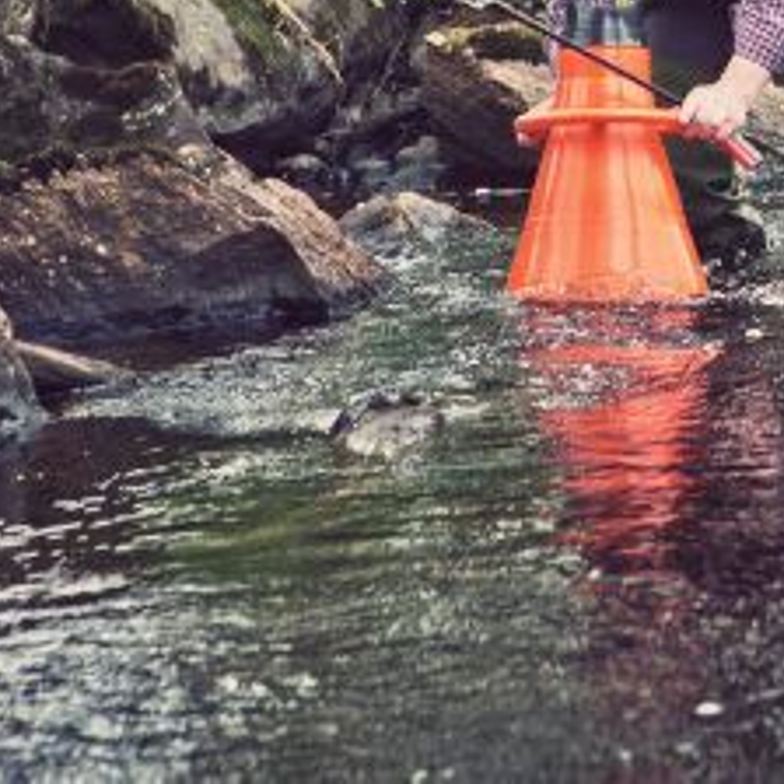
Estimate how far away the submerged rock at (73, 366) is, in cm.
548.0
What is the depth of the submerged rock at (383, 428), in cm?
465.6
